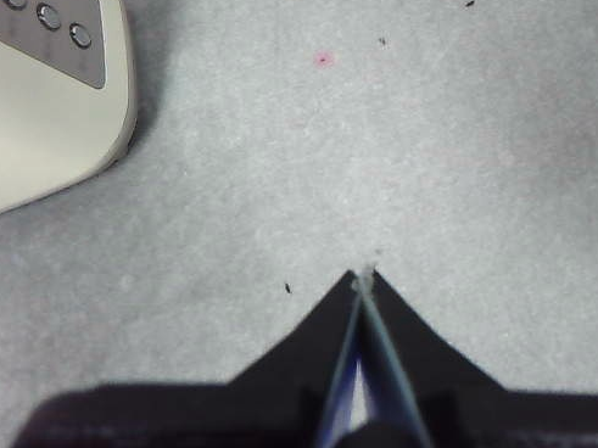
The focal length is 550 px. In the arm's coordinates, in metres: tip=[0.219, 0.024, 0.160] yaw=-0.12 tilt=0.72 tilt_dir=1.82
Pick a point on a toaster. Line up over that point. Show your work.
Toaster: pixel (39, 67)
Going straight down, the gripper lands at: (459, 309)
Error right in the picture: about -0.181 m
Error up in the picture: about 0.108 m
Picture right, in the arm's axes = (cos(yaw), sin(yaw)) = (cos(-0.12), sin(-0.12)) = (0.993, -0.120)
Picture up, in the arm's axes = (-sin(yaw), cos(yaw)) = (0.120, 0.993)
Move = error right * picture right + error up * picture up = -0.181 * (0.993, -0.120) + 0.108 * (0.120, 0.993) = (-0.167, 0.129) m
Goal = tip + move = (0.219, 0.024) + (-0.167, 0.129) = (0.052, 0.153) m
Length of the move = sqrt((-0.167)^2 + 0.129^2) = 0.211 m
Lined up to begin with (within 0.02 m)? 0.211 >= 0.02, so no
